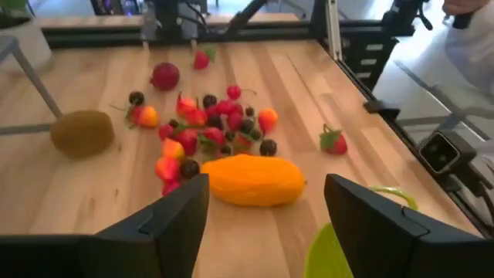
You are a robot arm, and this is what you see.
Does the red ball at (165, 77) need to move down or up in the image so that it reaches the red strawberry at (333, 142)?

Down.

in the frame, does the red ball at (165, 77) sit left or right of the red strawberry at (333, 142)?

Left.

